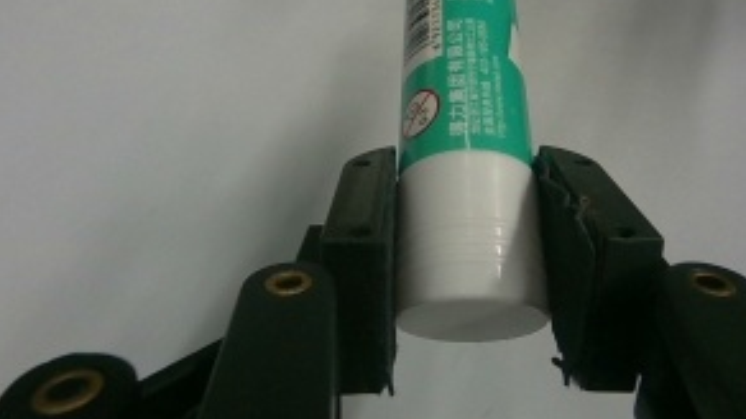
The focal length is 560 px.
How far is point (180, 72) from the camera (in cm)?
19.9
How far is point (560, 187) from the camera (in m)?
0.080
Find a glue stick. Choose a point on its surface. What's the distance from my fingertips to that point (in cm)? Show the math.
Where the fingertips would meet: pixel (460, 214), depth ≈ 11.4 cm
Glue stick: pixel (468, 256), depth ≈ 7.5 cm
Forward = object depth - fingertip depth = 7.5 - 11.4 = -3.9 cm
Right of the fingertips ≈ -0.2 cm
Down from the fingertips ≈ 0.3 cm
Straight-line distance = sqrt(forward^2 + right^2 + down^2) = sqrt((-3.9)^2 + (-0.2)^2 + 0.3^2) = 3.9 cm
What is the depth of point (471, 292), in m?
0.073
